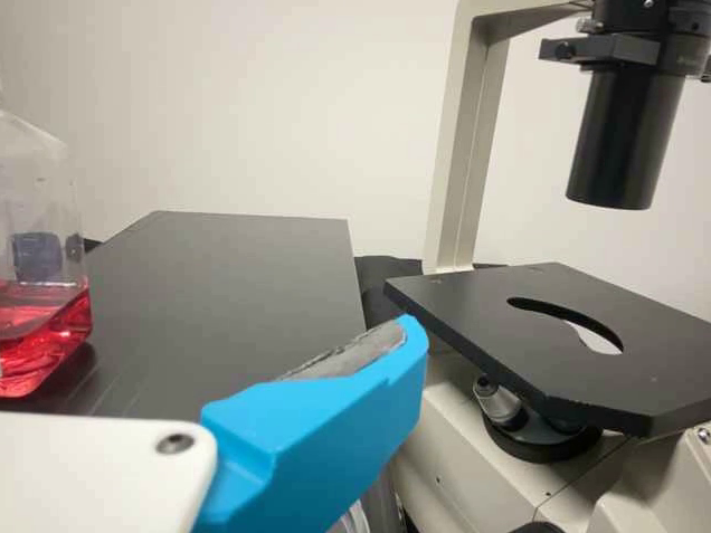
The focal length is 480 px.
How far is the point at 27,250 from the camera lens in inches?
9.57

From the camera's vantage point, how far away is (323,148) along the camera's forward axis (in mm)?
1111

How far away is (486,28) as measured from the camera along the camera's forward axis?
382 mm

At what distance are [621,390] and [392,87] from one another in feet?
3.15

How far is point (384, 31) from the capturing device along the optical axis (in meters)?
1.05

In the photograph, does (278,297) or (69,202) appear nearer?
(69,202)

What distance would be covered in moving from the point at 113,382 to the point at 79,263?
7.5 centimetres

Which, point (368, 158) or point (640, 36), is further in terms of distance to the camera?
point (368, 158)

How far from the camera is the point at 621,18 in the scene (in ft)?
0.82

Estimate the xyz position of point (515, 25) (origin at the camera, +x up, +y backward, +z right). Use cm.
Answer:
(17.9, -36.4, 11.9)

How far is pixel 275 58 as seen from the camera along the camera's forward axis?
3.438 ft

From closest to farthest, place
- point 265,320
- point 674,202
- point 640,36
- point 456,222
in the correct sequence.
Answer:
point 640,36 → point 265,320 → point 456,222 → point 674,202

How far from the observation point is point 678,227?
47.37 inches

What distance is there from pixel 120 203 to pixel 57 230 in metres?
0.95

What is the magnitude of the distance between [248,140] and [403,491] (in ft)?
2.82

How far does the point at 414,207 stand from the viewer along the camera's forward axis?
1.18 meters

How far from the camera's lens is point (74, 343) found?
289 mm

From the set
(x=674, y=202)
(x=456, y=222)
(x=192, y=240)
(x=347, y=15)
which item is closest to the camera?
(x=456, y=222)

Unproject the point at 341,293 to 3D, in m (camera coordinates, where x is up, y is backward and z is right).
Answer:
(-0.023, -0.414, -0.012)

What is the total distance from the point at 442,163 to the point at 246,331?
21.6 cm

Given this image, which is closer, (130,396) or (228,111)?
(130,396)

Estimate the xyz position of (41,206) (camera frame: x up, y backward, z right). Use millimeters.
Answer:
(31, -251, -160)

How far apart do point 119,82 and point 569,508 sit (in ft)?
3.66
